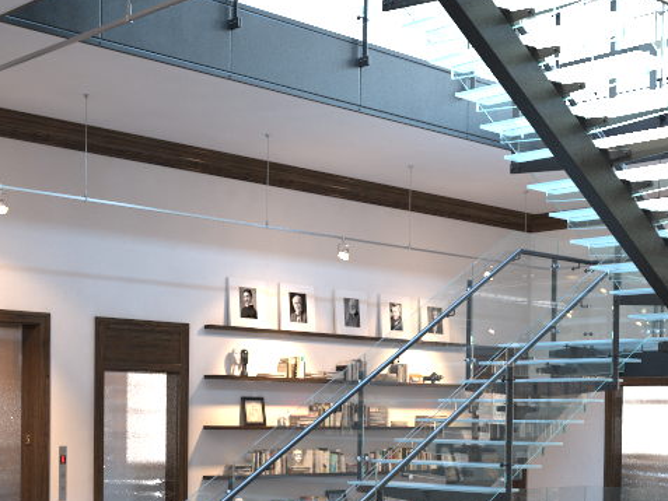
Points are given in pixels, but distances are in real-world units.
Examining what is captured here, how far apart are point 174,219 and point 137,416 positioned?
1.96 metres

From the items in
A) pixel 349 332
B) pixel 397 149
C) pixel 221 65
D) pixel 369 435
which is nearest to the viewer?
pixel 221 65

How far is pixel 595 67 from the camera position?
27.8 feet

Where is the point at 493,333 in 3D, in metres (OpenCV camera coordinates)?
(1.51, 0.79, 11.89)

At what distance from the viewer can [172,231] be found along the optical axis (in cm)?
1224

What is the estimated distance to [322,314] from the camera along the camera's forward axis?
13623 millimetres

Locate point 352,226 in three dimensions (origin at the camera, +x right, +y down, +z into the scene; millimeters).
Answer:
(198, -261, 14074)

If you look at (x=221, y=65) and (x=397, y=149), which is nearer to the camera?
(x=221, y=65)

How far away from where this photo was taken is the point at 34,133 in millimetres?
11159

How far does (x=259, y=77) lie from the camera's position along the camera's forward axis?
1013 centimetres

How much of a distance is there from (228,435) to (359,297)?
7.97ft

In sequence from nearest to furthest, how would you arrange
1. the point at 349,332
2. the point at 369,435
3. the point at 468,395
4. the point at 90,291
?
1. the point at 468,395
2. the point at 369,435
3. the point at 90,291
4. the point at 349,332

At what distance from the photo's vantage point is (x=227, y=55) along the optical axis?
32.5 ft

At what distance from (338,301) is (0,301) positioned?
13.7ft

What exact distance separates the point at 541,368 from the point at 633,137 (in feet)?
6.54

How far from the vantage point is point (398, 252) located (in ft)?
47.9

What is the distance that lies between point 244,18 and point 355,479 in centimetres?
383

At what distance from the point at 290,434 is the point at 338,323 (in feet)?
12.7

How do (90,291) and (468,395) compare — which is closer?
(468,395)

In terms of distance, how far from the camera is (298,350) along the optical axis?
13.3 metres

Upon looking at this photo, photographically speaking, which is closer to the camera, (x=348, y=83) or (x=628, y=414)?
(x=348, y=83)

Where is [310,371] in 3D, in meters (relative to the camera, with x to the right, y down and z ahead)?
(-0.25, 1.30, 13.41)

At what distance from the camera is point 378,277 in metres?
14.3
